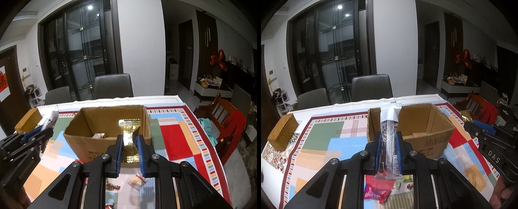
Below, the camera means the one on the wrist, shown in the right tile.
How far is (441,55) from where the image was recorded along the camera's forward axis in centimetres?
204.1

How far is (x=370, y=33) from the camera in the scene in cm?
99.0

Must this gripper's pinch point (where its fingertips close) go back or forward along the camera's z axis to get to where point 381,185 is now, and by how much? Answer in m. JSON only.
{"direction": "forward", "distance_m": 0.105}

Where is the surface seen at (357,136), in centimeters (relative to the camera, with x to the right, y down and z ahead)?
(-13.5, 12.1, 41.4)

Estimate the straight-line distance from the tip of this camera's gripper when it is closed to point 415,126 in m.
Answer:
0.279

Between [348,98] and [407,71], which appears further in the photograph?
[348,98]

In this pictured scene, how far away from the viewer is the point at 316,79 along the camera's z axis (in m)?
1.314

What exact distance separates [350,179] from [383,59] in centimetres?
135.1

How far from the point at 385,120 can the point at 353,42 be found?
1.455m

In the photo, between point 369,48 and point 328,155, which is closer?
point 328,155

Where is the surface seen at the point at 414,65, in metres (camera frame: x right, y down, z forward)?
(0.378, -0.639, 1.287)

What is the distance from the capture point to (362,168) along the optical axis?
6.4cm

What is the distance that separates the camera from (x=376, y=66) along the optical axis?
4.088 ft

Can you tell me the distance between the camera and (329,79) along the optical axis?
1350mm

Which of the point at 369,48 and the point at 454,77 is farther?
the point at 454,77

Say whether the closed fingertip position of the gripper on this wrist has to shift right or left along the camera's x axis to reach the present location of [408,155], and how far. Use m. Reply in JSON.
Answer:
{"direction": "right", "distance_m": 0.018}

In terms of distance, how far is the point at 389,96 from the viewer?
3.037ft

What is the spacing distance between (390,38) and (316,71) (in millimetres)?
1276

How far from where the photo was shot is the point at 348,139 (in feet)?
1.308

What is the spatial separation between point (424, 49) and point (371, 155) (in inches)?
150.17

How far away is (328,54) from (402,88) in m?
1.284

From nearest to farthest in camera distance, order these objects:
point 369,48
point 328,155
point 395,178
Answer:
1. point 395,178
2. point 328,155
3. point 369,48

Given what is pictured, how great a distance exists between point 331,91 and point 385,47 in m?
1.108

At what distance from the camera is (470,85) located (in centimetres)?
205.6

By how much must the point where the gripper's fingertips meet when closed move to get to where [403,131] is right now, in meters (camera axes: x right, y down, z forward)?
(0.062, 0.055, 0.258)

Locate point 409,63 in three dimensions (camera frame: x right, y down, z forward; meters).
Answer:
(0.305, -0.648, 1.268)

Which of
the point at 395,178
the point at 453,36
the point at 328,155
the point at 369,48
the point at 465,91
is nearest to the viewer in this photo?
the point at 395,178
